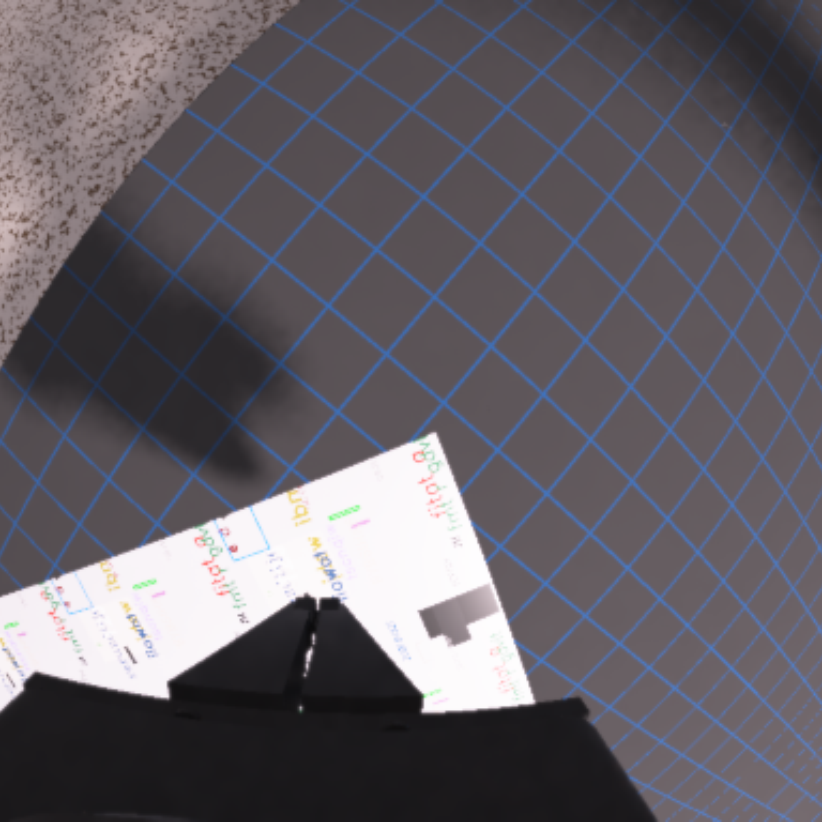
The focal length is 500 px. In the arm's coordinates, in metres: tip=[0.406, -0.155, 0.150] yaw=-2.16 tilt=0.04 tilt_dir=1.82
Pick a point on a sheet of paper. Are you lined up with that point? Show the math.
Sheet of paper: at (255, 564)
Where the gripper would land: (331, 541)
Offset right in the picture ≈ -0.031 m
Offset up in the picture ≈ -0.011 m
Picture right, in the arm's axes = (cos(yaw), sin(yaw)) = (cos(-2.16), sin(-2.16)) = (-0.556, -0.831)
Picture up, in the arm's axes = (-sin(yaw), cos(yaw)) = (0.831, -0.556)
Move = offset right × picture right + offset up × picture up = -0.031 × (-0.556, -0.831) + (-0.011) × (0.831, -0.556) = (0.008, 0.032) m
New position = tip + move = (0.406, -0.155) + (0.008, 0.032) = (0.414, -0.123) m
Distance to move = √(0.008² + 0.032²) = 0.033 m
Lined up (within 0.02 m)? 0.033 ≥ 0.02, so no
